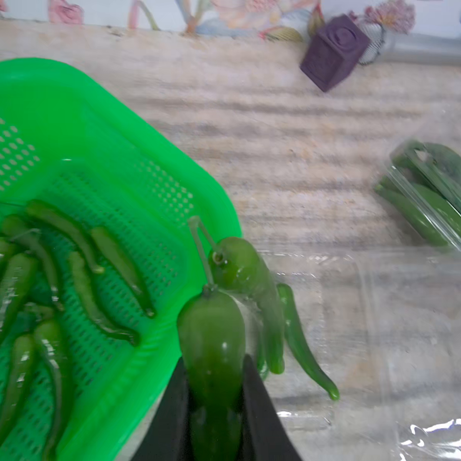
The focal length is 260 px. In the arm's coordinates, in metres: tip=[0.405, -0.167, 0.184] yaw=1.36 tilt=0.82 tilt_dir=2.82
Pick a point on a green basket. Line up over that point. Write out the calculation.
Green basket: at (26, 131)
Going straight down, the gripper lands at: (216, 371)
Offset right in the image ≈ -0.170 m
Offset up in the image ≈ 0.178 m
Image right, in the arm's axes = (cos(yaw), sin(yaw)) = (cos(1.36), sin(1.36)) = (0.209, 0.978)
Image up, in the arm's axes = (-sin(yaw), cos(yaw)) = (-0.978, 0.209)
Move = offset right × image right + offset up × image up = -0.170 × (0.209, 0.978) + 0.178 × (-0.978, 0.209) = (-0.210, -0.129) m
Target = tip + move = (0.405, -0.167) + (-0.210, -0.129) = (0.195, -0.296) m
Length of the move = √((-0.210)² + (-0.129)²) = 0.246 m
Lined up to begin with (within 0.02 m)? 0.246 ≥ 0.02, so no
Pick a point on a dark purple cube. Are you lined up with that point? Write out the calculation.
Dark purple cube: at (339, 43)
Going straight down, the gripper lands at: (216, 371)
Offset right in the image ≈ 0.170 m
Offset up in the image ≈ 0.327 m
Image right, in the arm's axes = (cos(yaw), sin(yaw)) = (cos(1.36), sin(1.36)) = (0.209, 0.978)
Image up, in the arm's axes = (-sin(yaw), cos(yaw)) = (-0.978, 0.209)
Move = offset right × image right + offset up × image up = 0.170 × (0.209, 0.978) + 0.327 × (-0.978, 0.209) = (-0.284, 0.235) m
Target = tip + move = (0.405, -0.167) + (-0.284, 0.235) = (0.121, 0.068) m
Length of the move = √((-0.284)² + 0.235²) = 0.369 m
Lined up (within 0.02 m)? 0.369 ≥ 0.02, so no
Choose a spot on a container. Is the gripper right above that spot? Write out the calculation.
Container: at (421, 164)
Going straight down, the gripper lands at: (216, 371)
Offset right in the image ≈ 0.263 m
Offset up in the image ≈ 0.183 m
Image right, in the arm's axes = (cos(yaw), sin(yaw)) = (cos(1.36), sin(1.36)) = (0.209, 0.978)
Image up, in the arm's axes = (-sin(yaw), cos(yaw)) = (-0.978, 0.209)
Move = offset right × image right + offset up × image up = 0.263 × (0.209, 0.978) + 0.183 × (-0.978, 0.209) = (-0.124, 0.295) m
Target = tip + move = (0.405, -0.167) + (-0.124, 0.295) = (0.281, 0.128) m
Length of the move = √((-0.124)² + 0.295²) = 0.320 m
Lined up (within 0.02 m)? 0.320 ≥ 0.02, so no
